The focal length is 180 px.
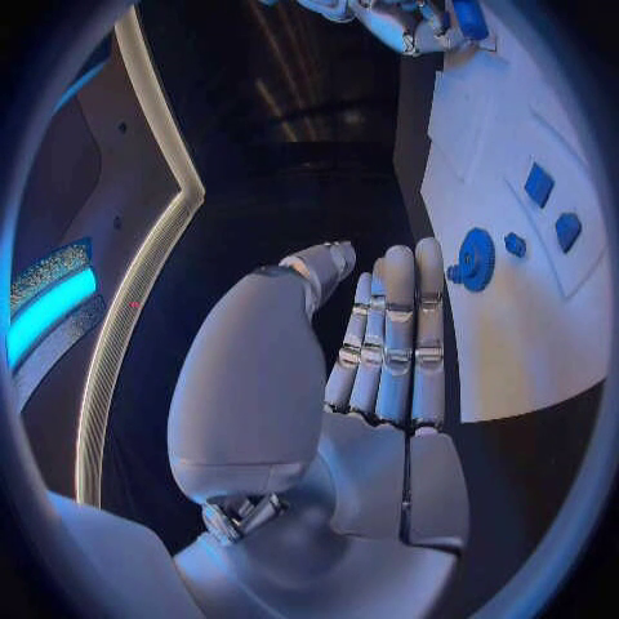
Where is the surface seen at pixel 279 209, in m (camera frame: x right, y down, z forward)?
(-0.204, -0.491, 1.008)

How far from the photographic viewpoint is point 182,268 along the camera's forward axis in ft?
3.194

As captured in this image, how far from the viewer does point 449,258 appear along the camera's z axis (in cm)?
21.5

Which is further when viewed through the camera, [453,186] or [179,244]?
[179,244]

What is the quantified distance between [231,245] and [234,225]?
0.157 metres

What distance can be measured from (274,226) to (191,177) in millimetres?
1000

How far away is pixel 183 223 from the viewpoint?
3.707ft

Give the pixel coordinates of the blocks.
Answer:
(539,186)

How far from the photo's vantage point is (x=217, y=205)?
3.853ft

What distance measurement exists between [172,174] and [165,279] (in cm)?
74.2

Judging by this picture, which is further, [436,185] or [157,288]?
[157,288]

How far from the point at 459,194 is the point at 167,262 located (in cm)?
157.1

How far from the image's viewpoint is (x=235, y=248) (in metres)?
0.943

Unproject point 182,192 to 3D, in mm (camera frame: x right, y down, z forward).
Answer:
(-1074, -772, 1098)

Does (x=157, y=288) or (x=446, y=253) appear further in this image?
(x=157, y=288)

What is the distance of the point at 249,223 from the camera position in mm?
1006

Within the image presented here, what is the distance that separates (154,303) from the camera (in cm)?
91.4

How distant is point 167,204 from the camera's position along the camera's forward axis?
1015mm

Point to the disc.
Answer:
(475, 258)
